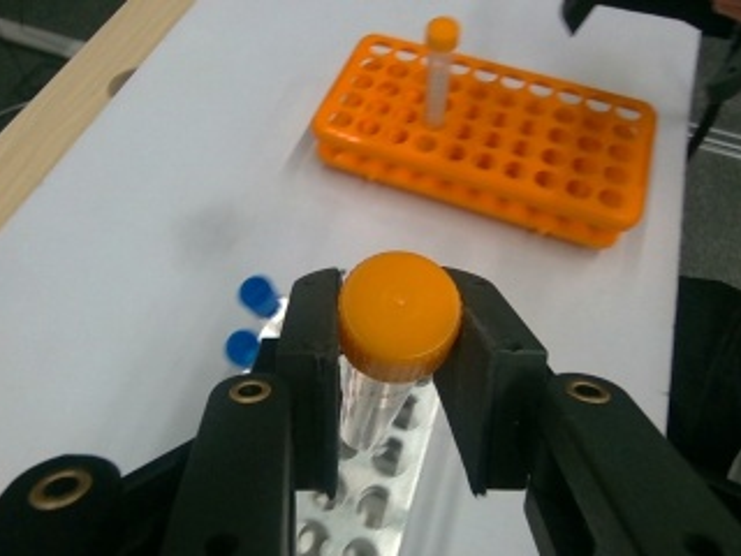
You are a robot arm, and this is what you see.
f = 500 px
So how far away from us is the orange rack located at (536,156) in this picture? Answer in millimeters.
Approx. 361 millimeters
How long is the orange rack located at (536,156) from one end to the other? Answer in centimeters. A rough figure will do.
Approx. 24 centimeters
